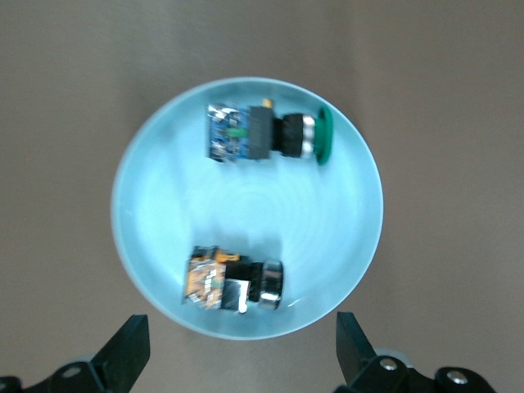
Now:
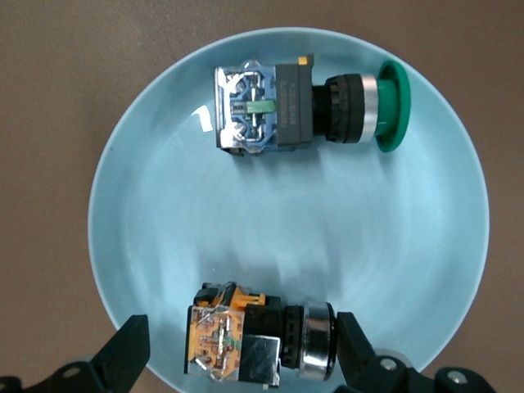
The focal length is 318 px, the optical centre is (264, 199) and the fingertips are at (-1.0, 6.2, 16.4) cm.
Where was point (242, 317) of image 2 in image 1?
[223, 268]
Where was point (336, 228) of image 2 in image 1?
[286, 212]
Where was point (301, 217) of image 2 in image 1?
[262, 204]
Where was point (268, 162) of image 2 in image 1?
[240, 166]
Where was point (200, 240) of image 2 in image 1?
[192, 215]
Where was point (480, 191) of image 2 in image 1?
[379, 193]
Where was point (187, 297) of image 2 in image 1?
[184, 254]
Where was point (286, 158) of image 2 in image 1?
[253, 164]
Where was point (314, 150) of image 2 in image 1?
[273, 159]
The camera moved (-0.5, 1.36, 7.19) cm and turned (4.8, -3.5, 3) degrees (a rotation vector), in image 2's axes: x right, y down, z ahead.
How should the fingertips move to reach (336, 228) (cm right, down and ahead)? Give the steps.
In image 1: (286, 212)
Lens distortion: small
Corrected for the turn = (286, 212) rotated by (-4.8, 3.5, -3) degrees = (307, 237)
Shift in x = 307 - 336 = -29 px
Pixels from centre = 307 - 264 = 43 px
Depth = (focal length * move right - pixels from centre * move ahead) / shift = (318 * (-0.5) - 43 * 7.19) / (-29) = (-159 - 309.17) / (-29) = -468.17 / (-29) = 16.1 cm
Right of the camera = (x - centre x) * depth / focal length = (336 - 264) * 16.1 / 318 = 3.6 cm
Down from the camera = (y - centre y) * depth / focal length = (228 - 199) * 16.1 / 318 = 1.5 cm
From the fingertips = (right, down, depth) - fingertips = (3.6, 1.5, 16.1) - (-1.0, 6.2, 16.4) = (4.6, -4.7, -0.3) cm
Would the fingertips close on that exact spot? no
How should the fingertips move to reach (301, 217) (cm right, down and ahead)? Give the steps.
In image 1: (262, 204)
Lens distortion: small
Corrected for the turn = (262, 204) rotated by (-4.8, 3.5, -3) degrees = (282, 230)
Shift in x = 282 - 301 = -19 px
Pixels from centre = 282 - 264 = 18 px
Depth = (focal length * move right - pixels from centre * move ahead) / shift = (318 * (-0.5) - 18 * 7.19) / (-19) = (-159 - 129.42) / (-19) = -288.42 / (-19) = 15.2 cm
Right of the camera = (x - centre x) * depth / focal length = (301 - 264) * 15.2 / 318 = 1.8 cm
Down from the camera = (y - centre y) * depth / focal length = (217 - 199) * 15.2 / 318 = 0.9 cm
From the fingertips = (right, down, depth) - fingertips = (1.8, 0.9, 15.2) - (-1.0, 6.2, 16.4) = (2.8, -5.3, -1.2) cm
Would the fingertips close on that exact spot? no
